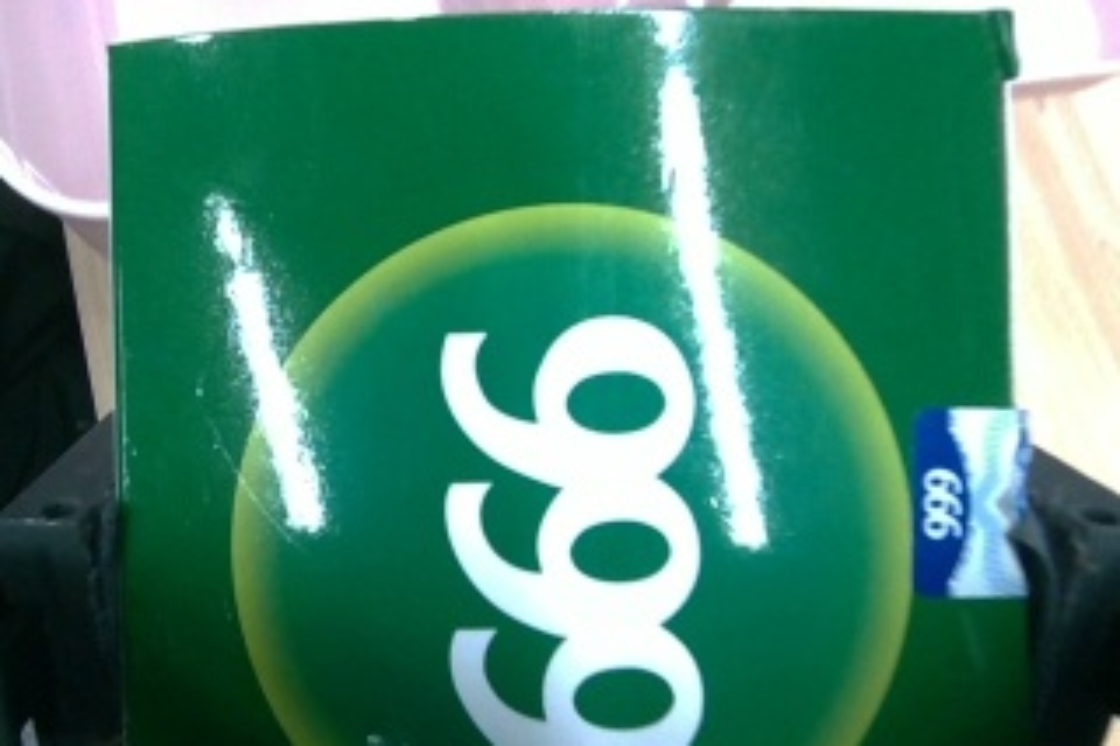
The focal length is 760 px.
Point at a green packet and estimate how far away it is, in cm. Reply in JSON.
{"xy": [561, 264], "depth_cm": 6.4}
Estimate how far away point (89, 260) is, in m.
0.28
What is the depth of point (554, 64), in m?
0.06
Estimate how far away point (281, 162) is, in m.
0.07
